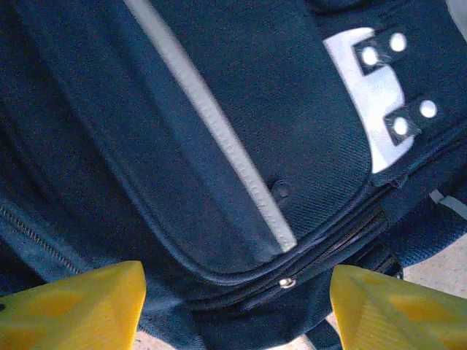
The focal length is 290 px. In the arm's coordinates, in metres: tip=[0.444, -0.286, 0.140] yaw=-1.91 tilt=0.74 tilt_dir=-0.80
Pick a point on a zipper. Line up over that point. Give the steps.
Zipper: at (13, 220)
Going straight down, the gripper lands at: (197, 259)
Offset right in the picture ~ -0.077 m
Offset up in the picture ~ 0.018 m
Picture right, in the arm's axes = (cos(yaw), sin(yaw)) = (cos(-1.91), sin(-1.91)) = (-0.333, -0.943)
Picture up, in the arm's axes = (-sin(yaw), cos(yaw)) = (0.943, -0.333)
Move = offset right * picture right + offset up * picture up = -0.077 * (-0.333, -0.943) + 0.018 * (0.943, -0.333) = (0.043, 0.067) m
Target = tip + move = (0.444, -0.286) + (0.043, 0.067) = (0.487, -0.219) m
Length of the move = sqrt(0.043**2 + 0.067**2) = 0.080 m
Lined up to begin with (within 0.02 m)? 0.080 >= 0.02, so no
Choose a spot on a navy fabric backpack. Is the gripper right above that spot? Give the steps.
Navy fabric backpack: at (241, 146)
Going straight down, the gripper lands at: (197, 259)
Offset right in the picture ~ 0.022 m
Offset up in the picture ~ 0.061 m
Picture right, in the arm's axes = (cos(yaw), sin(yaw)) = (cos(-1.91), sin(-1.91)) = (-0.333, -0.943)
Picture up, in the arm's axes = (-sin(yaw), cos(yaw)) = (0.943, -0.333)
Move = offset right * picture right + offset up * picture up = 0.022 * (-0.333, -0.943) + 0.061 * (0.943, -0.333) = (0.050, -0.041) m
Target = tip + move = (0.444, -0.286) + (0.050, -0.041) = (0.494, -0.327) m
Length of the move = sqrt(0.050**2 + (-0.041)**2) = 0.065 m
Lined up (within 0.02 m)? 0.065 >= 0.02, so no
